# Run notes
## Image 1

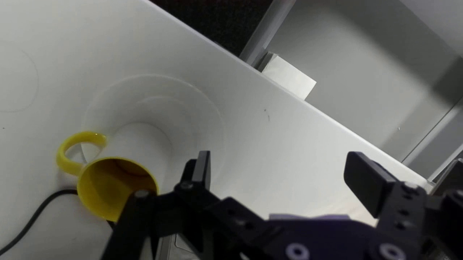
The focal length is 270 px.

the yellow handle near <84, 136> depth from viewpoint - 31.7 cm
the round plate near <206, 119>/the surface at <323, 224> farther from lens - the round plate near <206, 119>
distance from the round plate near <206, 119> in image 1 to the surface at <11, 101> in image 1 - 23.4 cm
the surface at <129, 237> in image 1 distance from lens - 8.6 cm
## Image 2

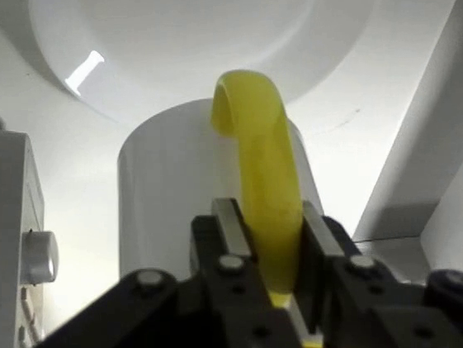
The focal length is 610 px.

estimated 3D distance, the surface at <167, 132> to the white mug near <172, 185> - 2.5 cm
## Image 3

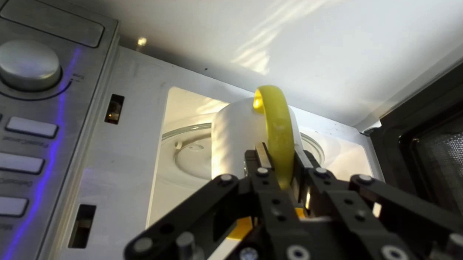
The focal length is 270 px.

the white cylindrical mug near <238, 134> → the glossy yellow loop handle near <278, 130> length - 3.9 cm
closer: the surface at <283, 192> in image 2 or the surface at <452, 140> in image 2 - the surface at <283, 192> in image 2
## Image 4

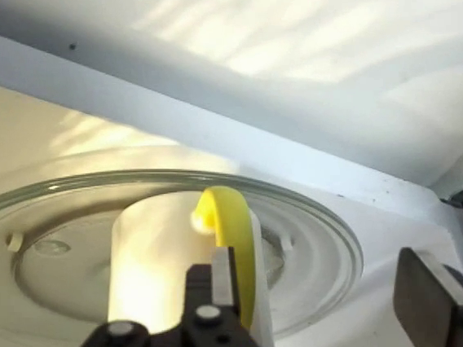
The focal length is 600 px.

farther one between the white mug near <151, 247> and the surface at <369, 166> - the surface at <369, 166>
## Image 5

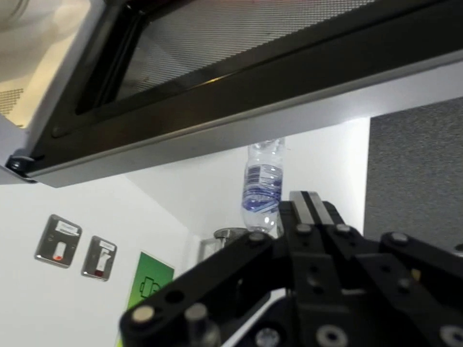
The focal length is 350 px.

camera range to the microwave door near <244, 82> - 19.3 cm
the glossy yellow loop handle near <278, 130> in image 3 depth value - 15.8 cm
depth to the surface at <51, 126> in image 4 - 25.2 cm
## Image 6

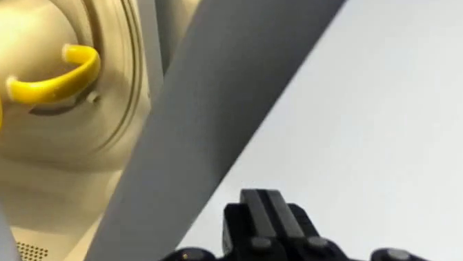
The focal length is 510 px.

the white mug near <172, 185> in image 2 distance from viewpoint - 19.8 cm
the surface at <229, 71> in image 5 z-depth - 20.6 cm
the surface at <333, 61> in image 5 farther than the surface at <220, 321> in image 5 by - 5.9 cm
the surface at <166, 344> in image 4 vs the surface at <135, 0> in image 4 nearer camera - the surface at <166, 344> in image 4
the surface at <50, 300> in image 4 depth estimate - 37.8 cm
